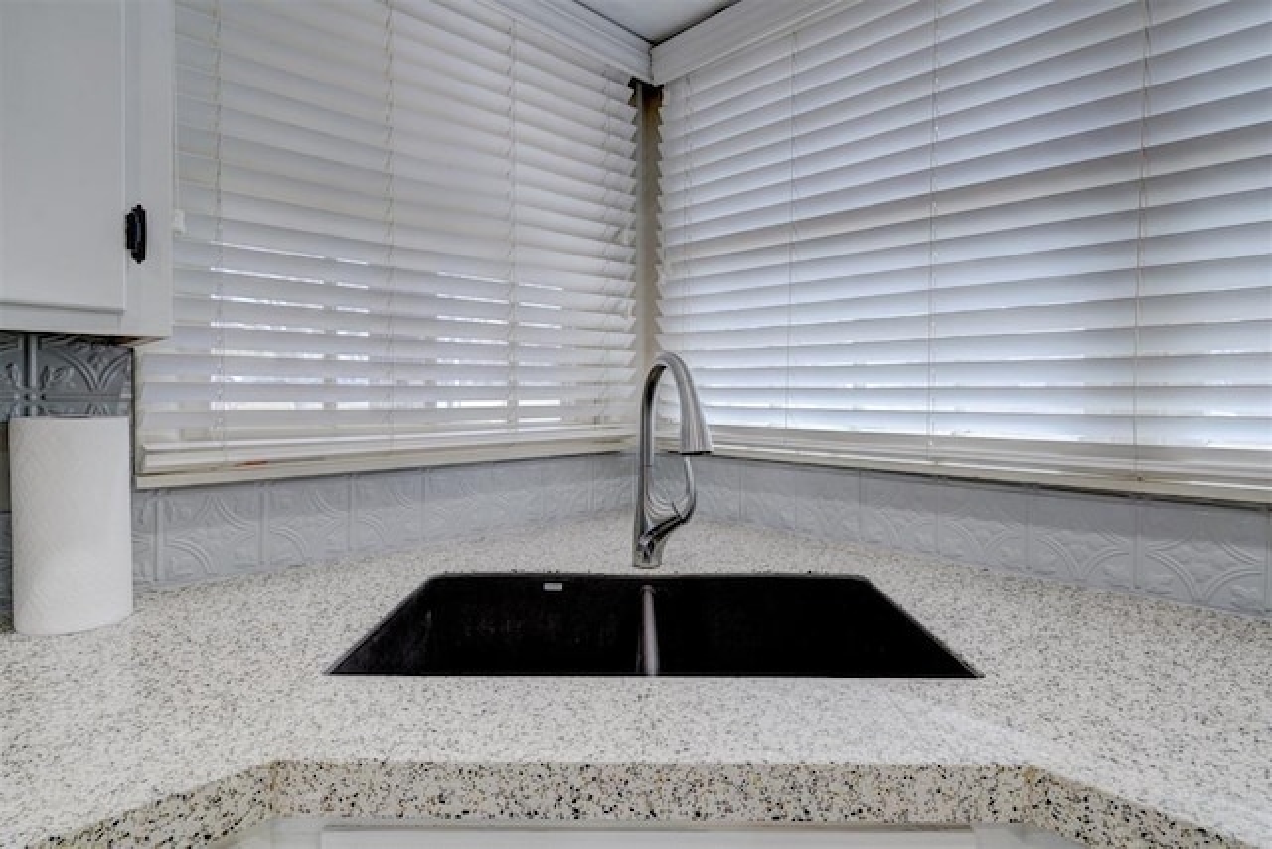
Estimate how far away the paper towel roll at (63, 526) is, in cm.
81.3
